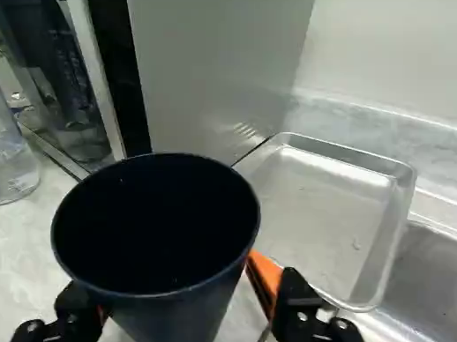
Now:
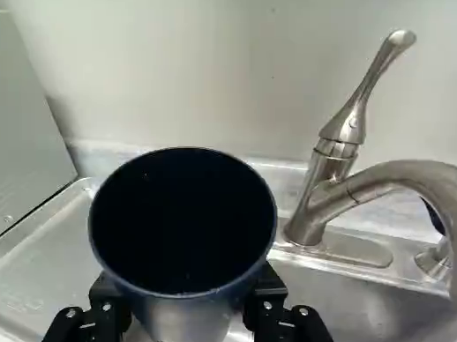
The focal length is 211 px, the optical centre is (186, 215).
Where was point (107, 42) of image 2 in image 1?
out of view
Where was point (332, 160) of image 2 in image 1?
out of view
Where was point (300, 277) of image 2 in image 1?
out of view
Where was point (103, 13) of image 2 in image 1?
out of view
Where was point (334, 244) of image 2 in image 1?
out of view
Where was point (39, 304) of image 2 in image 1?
[288, 251]
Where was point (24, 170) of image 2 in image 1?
[265, 106]
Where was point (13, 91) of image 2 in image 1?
[300, 9]
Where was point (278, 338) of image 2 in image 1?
on the gripper
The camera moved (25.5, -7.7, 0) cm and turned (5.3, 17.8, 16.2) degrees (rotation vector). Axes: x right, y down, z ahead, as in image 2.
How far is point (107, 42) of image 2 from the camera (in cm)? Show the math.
Same point in image 1: out of view, so can't triangulate
Depth by eye ≈ 35.4 cm
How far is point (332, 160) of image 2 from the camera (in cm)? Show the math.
Same point in image 1: out of view, so can't triangulate
Depth by eye ≈ 24.6 cm
